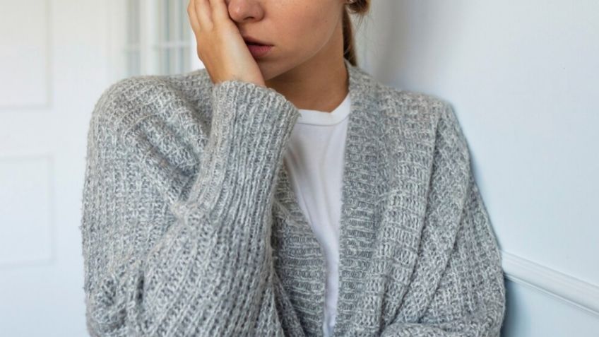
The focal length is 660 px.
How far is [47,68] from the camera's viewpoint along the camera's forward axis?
2.45m

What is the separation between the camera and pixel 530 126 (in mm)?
939

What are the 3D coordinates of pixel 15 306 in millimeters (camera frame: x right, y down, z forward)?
(-1016, 493, 2359)

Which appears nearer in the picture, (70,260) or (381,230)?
(381,230)

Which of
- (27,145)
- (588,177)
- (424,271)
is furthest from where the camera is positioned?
(27,145)

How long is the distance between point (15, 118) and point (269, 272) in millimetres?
1813

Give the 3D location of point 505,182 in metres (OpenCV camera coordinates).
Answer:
(0.31, 0.02, 1.01)

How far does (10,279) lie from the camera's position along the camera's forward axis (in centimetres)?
235

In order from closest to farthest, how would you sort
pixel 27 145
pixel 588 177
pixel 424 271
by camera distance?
pixel 588 177
pixel 424 271
pixel 27 145

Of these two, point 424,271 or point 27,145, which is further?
point 27,145

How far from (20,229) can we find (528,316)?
6.29ft

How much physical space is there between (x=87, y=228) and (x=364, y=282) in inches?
16.2

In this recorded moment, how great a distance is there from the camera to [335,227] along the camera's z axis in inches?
41.3

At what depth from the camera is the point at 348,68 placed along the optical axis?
1225 mm

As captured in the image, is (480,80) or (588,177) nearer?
(588,177)

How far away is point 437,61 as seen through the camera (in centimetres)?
117

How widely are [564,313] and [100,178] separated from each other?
2.23 ft

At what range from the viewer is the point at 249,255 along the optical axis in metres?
0.82

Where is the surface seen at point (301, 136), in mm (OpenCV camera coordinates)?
(3, -55, 1115)

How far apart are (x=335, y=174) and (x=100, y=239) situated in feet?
1.28

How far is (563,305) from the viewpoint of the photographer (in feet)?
3.03

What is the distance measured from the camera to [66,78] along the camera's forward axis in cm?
249

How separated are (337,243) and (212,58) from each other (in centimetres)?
35
